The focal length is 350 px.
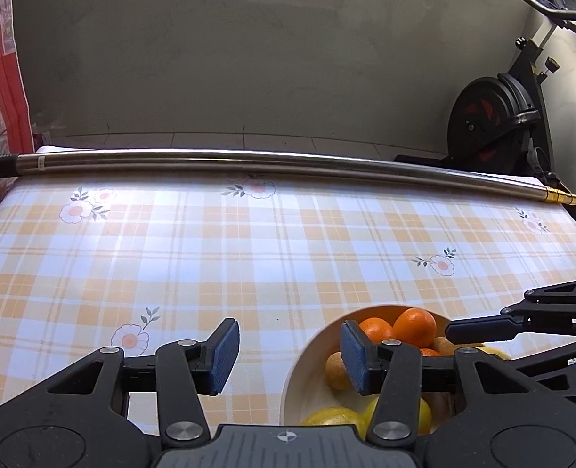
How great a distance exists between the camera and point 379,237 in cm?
38.2

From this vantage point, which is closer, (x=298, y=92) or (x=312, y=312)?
(x=312, y=312)

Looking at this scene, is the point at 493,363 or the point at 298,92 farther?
the point at 298,92

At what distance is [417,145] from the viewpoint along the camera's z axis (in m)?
1.594

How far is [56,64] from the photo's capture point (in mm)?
1061

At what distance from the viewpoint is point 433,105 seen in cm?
143.9

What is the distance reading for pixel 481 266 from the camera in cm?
37.2

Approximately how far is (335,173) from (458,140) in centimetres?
113.2

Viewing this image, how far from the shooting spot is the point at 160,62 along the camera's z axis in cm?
117.3

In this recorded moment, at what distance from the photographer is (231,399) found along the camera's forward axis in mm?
231

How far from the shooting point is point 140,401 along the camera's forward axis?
0.214 m

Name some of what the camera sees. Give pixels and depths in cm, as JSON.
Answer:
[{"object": "long metal rod", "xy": [247, 160], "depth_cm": 41.7}, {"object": "exercise bike", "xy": [497, 122], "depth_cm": 109.8}]

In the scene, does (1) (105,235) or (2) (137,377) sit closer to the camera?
(2) (137,377)

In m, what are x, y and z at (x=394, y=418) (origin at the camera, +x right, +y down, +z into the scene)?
(0.022, 0.038, 0.063)

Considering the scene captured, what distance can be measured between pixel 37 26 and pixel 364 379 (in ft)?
5.073

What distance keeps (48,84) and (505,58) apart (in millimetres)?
2010

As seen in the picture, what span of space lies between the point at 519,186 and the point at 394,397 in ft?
1.902

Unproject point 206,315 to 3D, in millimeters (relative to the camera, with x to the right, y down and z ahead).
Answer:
(-67, 66, 278)
